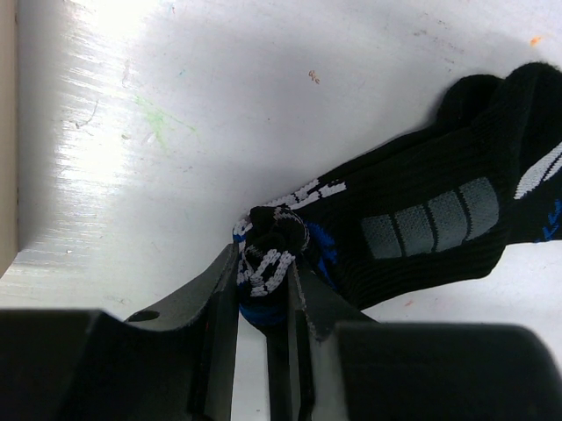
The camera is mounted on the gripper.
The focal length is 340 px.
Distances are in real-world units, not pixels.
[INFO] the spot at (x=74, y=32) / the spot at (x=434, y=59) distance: 13.9 cm
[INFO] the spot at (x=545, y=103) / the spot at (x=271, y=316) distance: 14.1 cm
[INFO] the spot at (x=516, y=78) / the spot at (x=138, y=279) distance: 18.2 cm
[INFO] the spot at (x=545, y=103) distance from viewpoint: 13.9 cm
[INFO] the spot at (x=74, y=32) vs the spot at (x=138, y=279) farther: the spot at (x=138, y=279)
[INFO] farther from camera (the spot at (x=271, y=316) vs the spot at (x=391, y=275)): the spot at (x=391, y=275)
